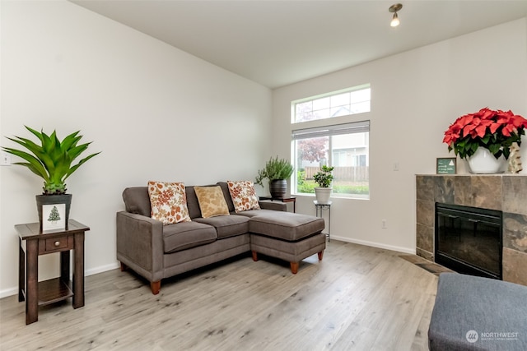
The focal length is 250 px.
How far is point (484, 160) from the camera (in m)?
2.49
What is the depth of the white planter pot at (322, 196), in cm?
381.8
